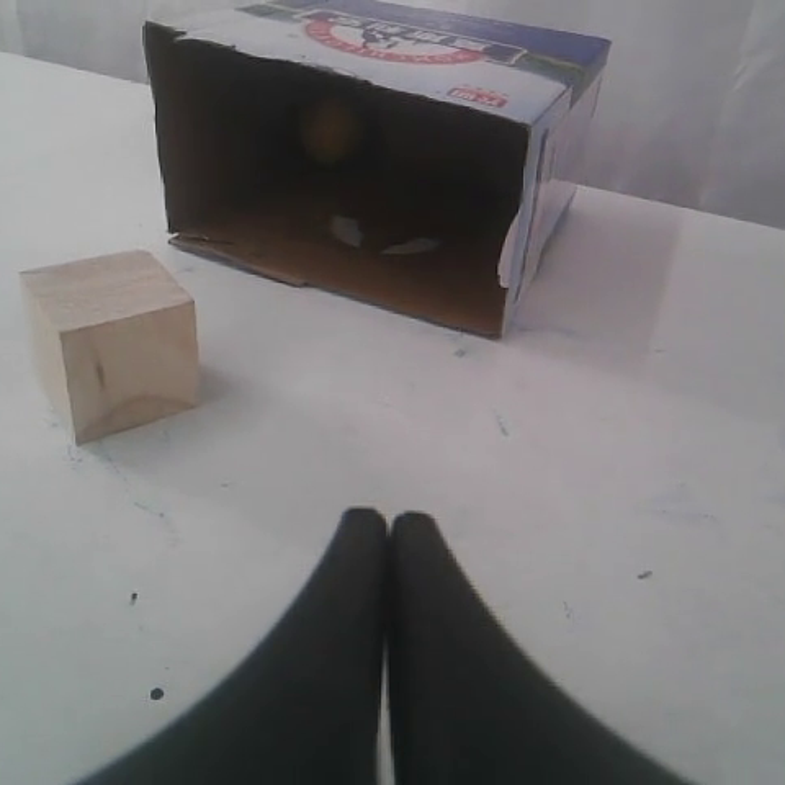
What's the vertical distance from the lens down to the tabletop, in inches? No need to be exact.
about 10 in
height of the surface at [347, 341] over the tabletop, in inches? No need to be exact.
about 0 in
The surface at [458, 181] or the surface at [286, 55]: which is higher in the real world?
the surface at [286, 55]
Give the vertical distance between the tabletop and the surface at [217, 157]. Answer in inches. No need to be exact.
about 2 in
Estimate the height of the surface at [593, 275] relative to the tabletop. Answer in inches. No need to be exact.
about 0 in
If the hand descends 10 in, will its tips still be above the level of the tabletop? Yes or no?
no
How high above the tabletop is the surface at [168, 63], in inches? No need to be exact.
about 5 in
